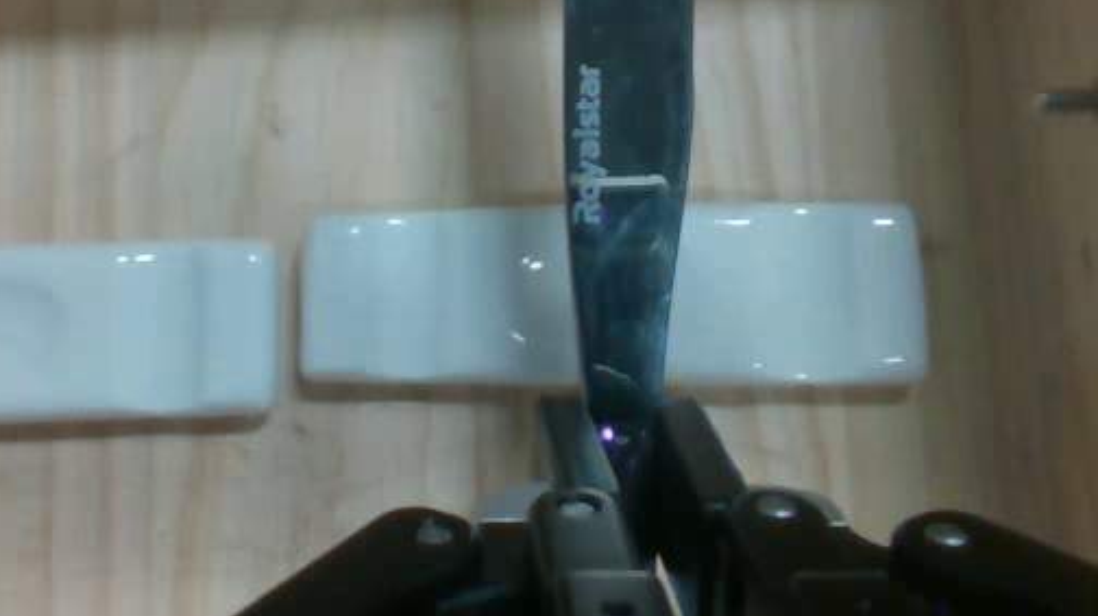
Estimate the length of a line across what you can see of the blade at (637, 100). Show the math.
True size ≈ 1.7 cm
Edge pixels: (565, 100), (691, 100)
Apparent size = 691 - 565 = 126 px
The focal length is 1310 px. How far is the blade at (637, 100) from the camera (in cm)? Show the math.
Distance from the camera = focal length × true size / apparent size = 1310 × 1.7 / 126 = 17.7 cm
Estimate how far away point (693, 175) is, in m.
0.257
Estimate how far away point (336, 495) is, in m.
0.252
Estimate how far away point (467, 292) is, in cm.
24.8
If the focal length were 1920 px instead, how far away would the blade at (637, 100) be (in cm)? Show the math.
Distance from the camera = focal length × true size / apparent size = 1920 × 1.7 / 126 = 25.9 cm
